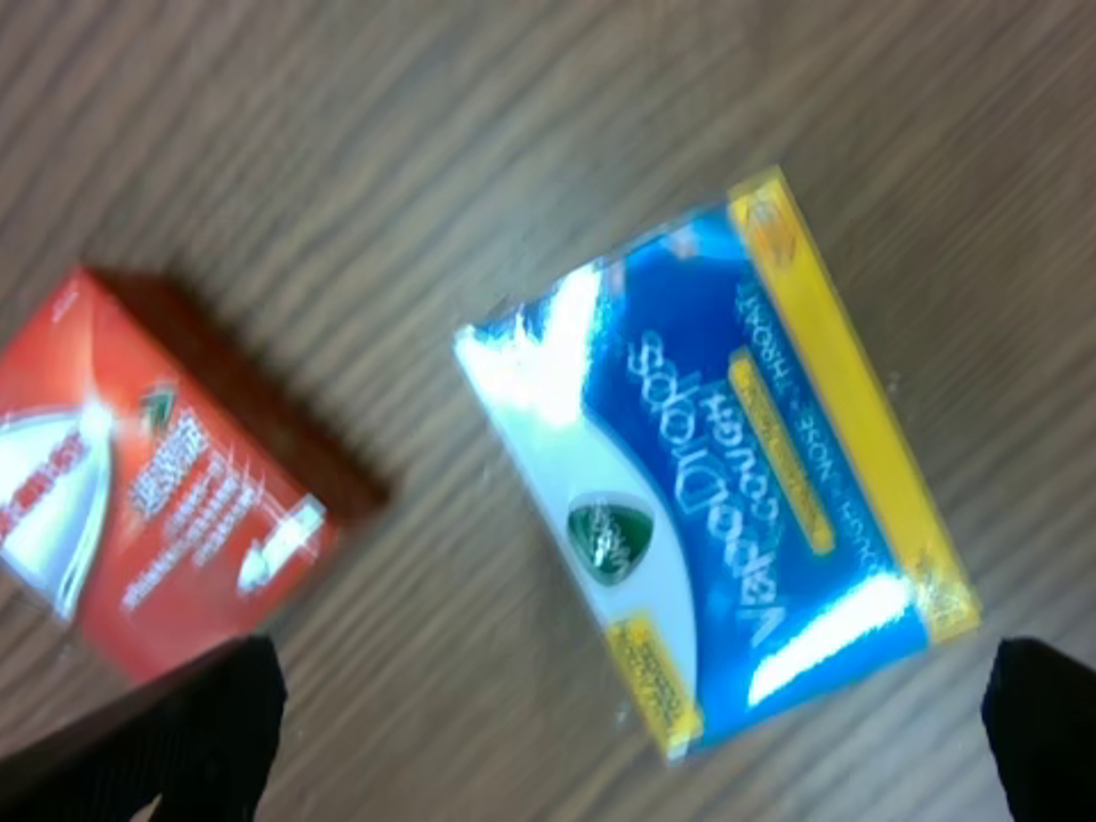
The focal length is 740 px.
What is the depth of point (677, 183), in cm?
18.5
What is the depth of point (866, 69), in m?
0.178
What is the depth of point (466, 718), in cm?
21.1
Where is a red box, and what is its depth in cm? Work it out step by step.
Location: (135, 471)
Opposite edges: (9, 344), (275, 607)
Size in pixels = √((275 - 9)² + (607 - 344)²) = 374 px
Real size ≈ 8.7 cm
Distance = focal length · real size / size in pixels = 740 · 8.7 / 374 = 17.2 cm
